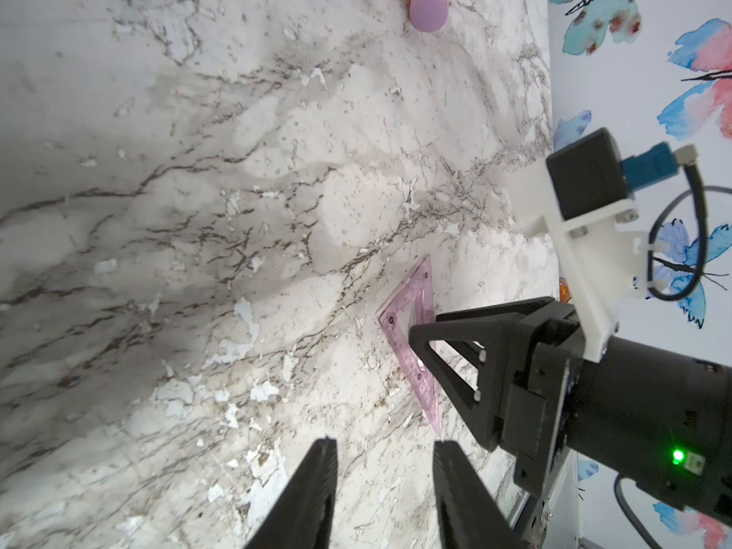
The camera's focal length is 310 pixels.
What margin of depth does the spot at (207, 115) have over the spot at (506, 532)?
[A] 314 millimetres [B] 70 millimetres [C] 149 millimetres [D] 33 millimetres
[B]
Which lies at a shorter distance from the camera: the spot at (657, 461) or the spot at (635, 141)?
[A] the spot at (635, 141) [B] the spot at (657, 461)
[B]
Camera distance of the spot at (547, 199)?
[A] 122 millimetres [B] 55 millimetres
[A]
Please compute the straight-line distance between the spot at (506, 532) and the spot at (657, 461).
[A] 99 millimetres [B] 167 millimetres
[A]
